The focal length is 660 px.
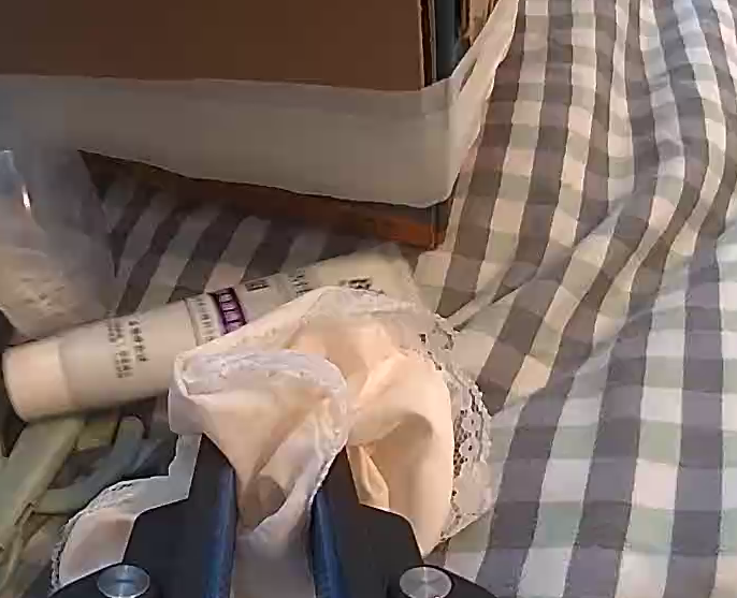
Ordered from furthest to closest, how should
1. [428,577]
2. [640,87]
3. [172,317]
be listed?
[640,87] > [172,317] > [428,577]

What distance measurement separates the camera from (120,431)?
163 mm

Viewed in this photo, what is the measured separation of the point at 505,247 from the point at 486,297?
0.018 meters

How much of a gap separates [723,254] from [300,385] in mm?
127

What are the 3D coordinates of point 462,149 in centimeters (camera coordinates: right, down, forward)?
(2.3, -3.6, 15.9)

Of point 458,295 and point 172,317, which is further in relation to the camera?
point 458,295

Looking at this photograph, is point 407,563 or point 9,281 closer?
point 407,563

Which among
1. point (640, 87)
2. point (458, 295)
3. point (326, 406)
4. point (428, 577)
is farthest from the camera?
point (640, 87)

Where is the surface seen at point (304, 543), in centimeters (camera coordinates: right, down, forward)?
(-0.9, 4.0, 10.2)

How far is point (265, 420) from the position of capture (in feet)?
0.333

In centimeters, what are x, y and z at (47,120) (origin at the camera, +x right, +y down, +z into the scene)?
(-9.1, -5.2, 17.0)

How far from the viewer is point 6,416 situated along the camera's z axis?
16.7 centimetres

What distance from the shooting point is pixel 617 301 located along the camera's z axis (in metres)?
0.170

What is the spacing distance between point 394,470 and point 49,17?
0.121 metres

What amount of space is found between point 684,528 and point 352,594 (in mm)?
71

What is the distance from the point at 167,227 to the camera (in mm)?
196

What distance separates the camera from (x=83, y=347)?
5.91 inches

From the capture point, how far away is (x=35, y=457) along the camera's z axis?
0.150 metres

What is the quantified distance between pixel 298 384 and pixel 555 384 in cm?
7.6

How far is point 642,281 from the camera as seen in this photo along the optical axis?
17.3 centimetres

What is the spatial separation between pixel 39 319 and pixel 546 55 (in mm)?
182

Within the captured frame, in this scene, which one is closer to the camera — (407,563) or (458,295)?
(407,563)

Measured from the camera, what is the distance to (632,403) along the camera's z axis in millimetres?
133
